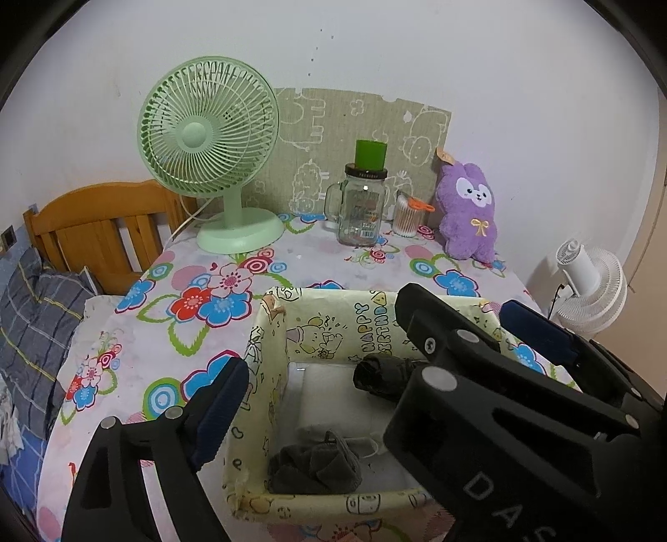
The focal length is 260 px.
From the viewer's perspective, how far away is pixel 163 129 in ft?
0.764

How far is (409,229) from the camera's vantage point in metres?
0.507

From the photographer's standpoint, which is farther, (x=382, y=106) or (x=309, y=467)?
(x=382, y=106)

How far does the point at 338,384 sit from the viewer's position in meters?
0.211

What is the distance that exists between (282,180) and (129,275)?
1.914ft

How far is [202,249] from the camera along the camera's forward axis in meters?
0.417

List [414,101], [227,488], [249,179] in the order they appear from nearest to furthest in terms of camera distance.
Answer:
[227,488] < [249,179] < [414,101]

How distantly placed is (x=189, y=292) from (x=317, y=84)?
449mm

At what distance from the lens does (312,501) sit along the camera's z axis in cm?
8.6

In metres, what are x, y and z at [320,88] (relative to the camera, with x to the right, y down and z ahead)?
(-0.030, -0.401, 0.390)

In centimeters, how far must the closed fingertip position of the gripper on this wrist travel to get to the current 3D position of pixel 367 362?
6.2

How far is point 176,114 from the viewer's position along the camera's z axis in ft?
0.728

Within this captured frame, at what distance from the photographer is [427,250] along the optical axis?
0.477m

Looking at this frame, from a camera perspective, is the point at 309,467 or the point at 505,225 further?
the point at 505,225

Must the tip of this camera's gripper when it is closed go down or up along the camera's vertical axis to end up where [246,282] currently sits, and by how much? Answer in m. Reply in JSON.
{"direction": "up", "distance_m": 0.048}

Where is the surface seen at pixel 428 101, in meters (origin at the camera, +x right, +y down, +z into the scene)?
(0.191, -0.394, 0.398)

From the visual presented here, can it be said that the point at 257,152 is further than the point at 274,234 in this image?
No

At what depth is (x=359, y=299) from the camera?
0.199m

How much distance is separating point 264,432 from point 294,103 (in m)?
0.539

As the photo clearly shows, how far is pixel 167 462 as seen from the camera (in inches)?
1.81

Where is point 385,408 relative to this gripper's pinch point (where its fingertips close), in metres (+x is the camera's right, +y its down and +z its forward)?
(0.040, 0.060, 0.059)

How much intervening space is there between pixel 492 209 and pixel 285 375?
0.496 m

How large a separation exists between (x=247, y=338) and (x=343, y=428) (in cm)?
15.6

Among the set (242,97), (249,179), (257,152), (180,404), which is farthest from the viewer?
(249,179)

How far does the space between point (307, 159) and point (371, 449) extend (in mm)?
519

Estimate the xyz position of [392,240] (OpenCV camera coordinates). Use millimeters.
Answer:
(111, -100, 492)

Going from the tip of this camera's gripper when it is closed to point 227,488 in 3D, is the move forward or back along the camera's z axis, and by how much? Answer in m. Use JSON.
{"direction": "back", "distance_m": 0.048}
